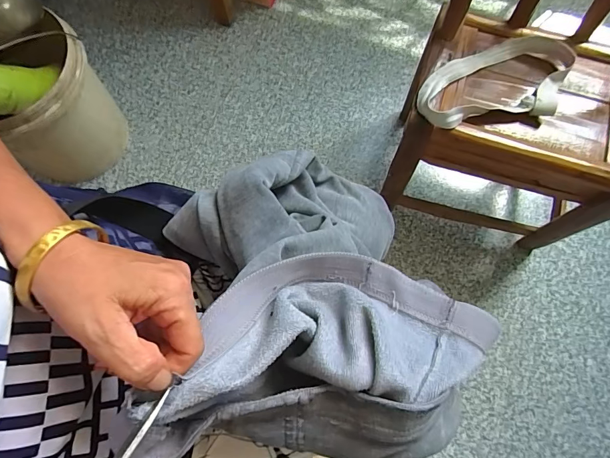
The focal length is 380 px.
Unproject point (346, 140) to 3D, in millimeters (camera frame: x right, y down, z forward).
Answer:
(99, -209, 900)

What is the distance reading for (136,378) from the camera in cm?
19.6

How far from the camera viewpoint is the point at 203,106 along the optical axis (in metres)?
0.910

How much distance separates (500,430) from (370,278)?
2.025 ft

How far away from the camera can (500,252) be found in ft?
2.722

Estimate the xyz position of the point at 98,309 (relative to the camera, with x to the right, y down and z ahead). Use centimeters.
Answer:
(-10.6, 4.1, 19.5)

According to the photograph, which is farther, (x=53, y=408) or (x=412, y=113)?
(x=412, y=113)

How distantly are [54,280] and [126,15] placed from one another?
41.11 inches

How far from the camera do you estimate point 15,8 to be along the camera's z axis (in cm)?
55.5

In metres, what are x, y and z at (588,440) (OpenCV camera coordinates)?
(0.543, 0.406, 0.725)

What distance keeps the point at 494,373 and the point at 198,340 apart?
730 millimetres

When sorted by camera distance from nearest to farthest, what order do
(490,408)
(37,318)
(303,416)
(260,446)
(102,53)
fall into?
(37,318) < (303,416) < (260,446) < (490,408) < (102,53)

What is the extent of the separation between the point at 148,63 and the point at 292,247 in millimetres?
847

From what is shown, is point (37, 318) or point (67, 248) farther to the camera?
point (37, 318)

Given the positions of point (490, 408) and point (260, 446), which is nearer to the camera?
point (260, 446)

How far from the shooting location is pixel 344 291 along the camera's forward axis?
31.0 cm

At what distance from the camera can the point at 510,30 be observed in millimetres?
632

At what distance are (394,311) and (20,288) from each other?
0.260 m

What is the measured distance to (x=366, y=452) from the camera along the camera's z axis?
0.892ft

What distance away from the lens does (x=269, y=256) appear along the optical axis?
0.997ft

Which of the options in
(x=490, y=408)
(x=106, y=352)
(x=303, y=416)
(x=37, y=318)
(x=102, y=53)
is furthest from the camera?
(x=102, y=53)

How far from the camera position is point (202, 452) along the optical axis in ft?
1.019

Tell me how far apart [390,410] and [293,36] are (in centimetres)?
96.7
